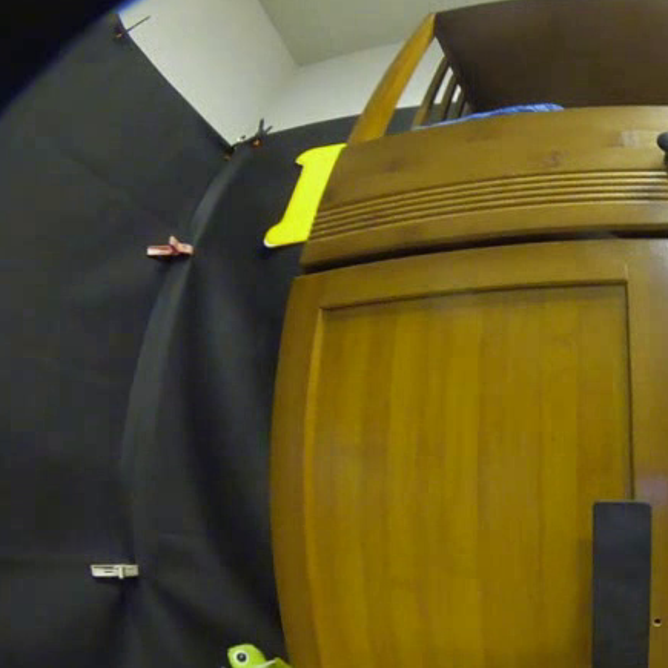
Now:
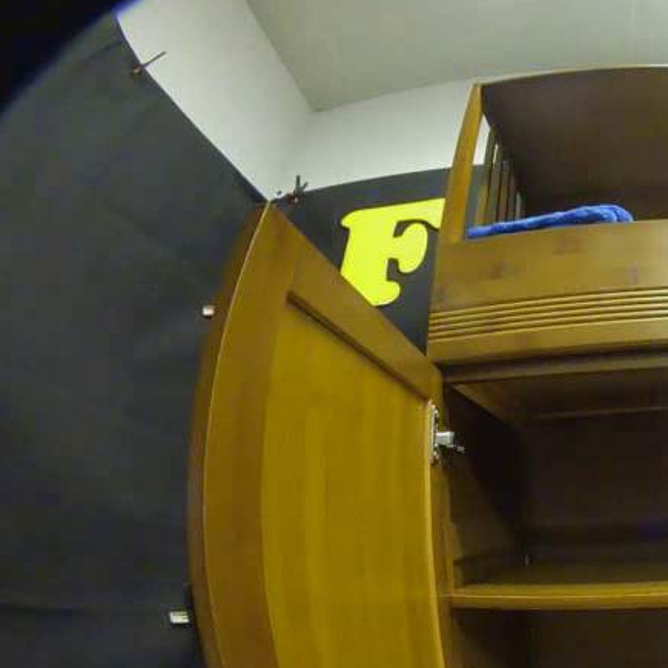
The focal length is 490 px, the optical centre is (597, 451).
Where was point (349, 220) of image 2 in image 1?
[304, 157]
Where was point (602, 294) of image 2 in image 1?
[513, 178]
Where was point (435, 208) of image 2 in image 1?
hidden
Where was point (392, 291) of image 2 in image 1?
hidden
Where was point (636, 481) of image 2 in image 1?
hidden
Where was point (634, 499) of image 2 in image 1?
hidden
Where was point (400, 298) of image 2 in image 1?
hidden
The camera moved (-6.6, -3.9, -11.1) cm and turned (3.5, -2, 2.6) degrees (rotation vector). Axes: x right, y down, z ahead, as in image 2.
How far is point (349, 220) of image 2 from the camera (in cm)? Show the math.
Same point in image 1: (304, 157)
Lens distortion: too large to triangulate
Depth by eye ≈ 98.2 cm
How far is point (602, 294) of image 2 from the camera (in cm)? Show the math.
Same point in image 1: (513, 178)
Lens distortion: too large to triangulate
Depth by eye ≈ 43.3 cm
